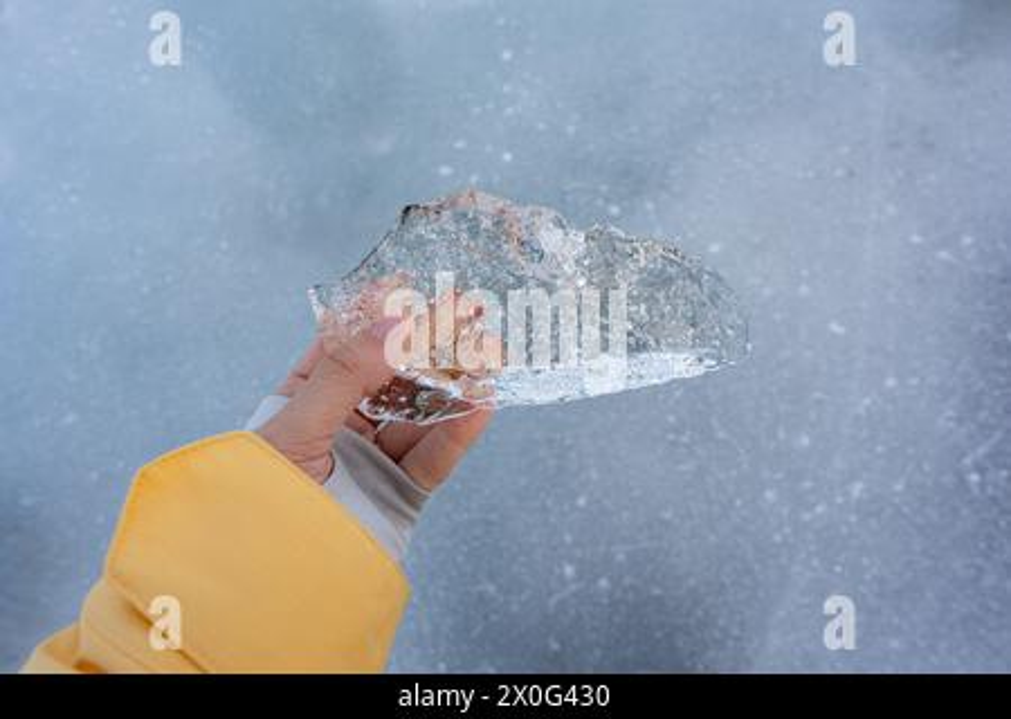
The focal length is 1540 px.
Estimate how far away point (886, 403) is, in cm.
89.3
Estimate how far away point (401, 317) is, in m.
0.677
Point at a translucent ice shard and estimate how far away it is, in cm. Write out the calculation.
Pixel: (535, 308)
Endpoints: (311, 295), (747, 326)
Size in the image = sqrt((747 - 311)^2 + (326 - 295)^2) = 437 px
Real size ≈ 20.0 cm
Depth = focal length * real size / size in the image = 1540 * 20.0 / 437 = 70.5 cm
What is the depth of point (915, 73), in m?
0.937
